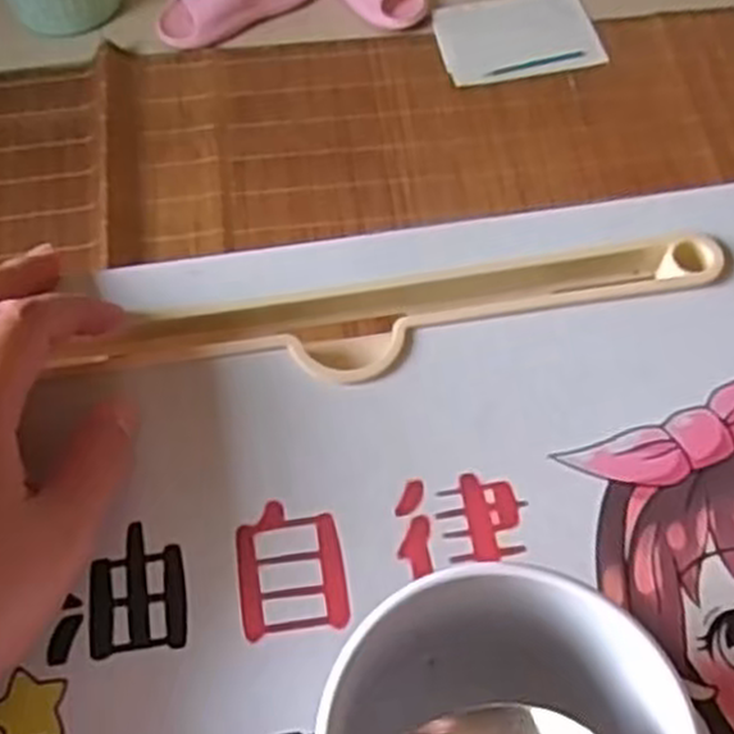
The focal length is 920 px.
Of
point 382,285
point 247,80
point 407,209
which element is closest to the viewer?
point 382,285

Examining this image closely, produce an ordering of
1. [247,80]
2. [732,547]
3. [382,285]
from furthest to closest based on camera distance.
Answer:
[247,80] → [382,285] → [732,547]

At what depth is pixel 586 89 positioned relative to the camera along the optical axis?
158.3 cm

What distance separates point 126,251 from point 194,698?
112.8 cm

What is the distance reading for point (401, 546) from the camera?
308 mm

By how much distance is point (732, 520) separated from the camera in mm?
313

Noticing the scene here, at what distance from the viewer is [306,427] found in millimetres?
327

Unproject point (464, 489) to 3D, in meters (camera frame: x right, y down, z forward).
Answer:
(0.034, 0.042, 0.317)

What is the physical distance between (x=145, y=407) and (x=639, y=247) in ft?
0.659

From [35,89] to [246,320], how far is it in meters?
1.348

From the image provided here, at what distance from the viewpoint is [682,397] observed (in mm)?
332

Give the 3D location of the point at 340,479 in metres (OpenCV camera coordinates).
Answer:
(-0.009, 0.039, 0.317)

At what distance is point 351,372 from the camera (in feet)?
1.101

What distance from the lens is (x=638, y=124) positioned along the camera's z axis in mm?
1432

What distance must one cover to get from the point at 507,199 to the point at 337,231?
0.274 metres

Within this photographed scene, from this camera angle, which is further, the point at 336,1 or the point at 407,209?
the point at 336,1

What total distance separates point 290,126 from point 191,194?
21.0cm

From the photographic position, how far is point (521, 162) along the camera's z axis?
1.453m

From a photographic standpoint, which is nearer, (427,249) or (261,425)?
(261,425)

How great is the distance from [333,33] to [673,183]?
635mm

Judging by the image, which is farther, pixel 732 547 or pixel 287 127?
pixel 287 127

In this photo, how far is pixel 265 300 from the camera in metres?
0.355

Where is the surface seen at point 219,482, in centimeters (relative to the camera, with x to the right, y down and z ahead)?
(-5.1, 4.0, 31.9)
